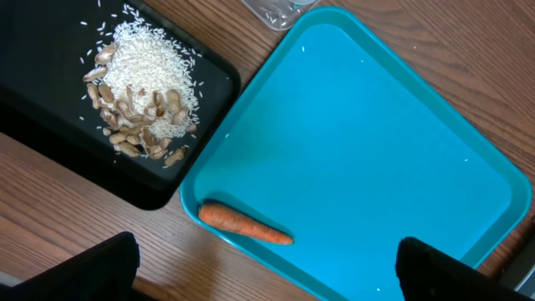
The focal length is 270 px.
Operator: Teleop check: in the wrist view, should I jog up or down to line up with the black tray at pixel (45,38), and how far? Give it in millimeters. Roughly is fine. Reply in plain English.
Robot: It's 55mm up.
Operator: Give the depth of the carrot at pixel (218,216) relative to the camera. Give it in millimeters. Roughly is fine. Reply in plain English.
Robot: 317mm or so.
Operator: Is the carrot on the gripper's right or left side? Reply in plain English.
Robot: My answer: left.
Operator: How much lateral travel brings the tool tip in line with the black tray? Give it in millimeters. Roughly is fine. Reply in plain English.
Robot: 234mm left, approximately.
